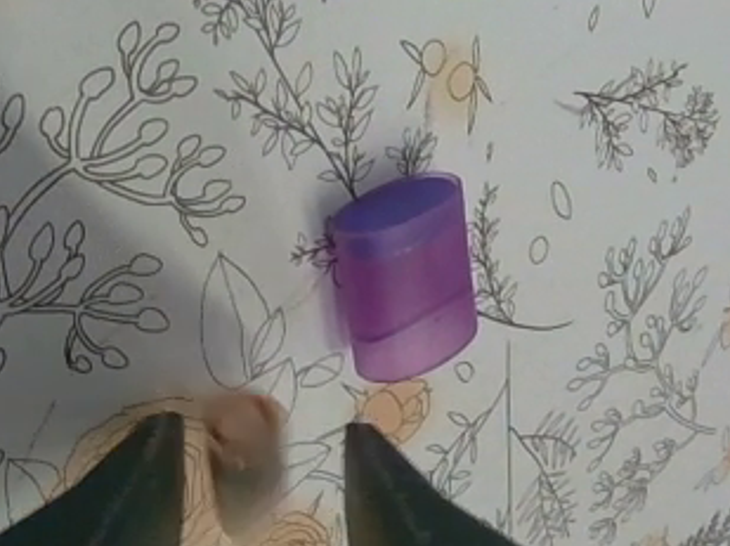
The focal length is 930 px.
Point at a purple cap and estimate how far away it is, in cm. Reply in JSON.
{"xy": [400, 237], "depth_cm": 15.4}
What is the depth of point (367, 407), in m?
0.19
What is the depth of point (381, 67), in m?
0.16
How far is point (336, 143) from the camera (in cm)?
15.7
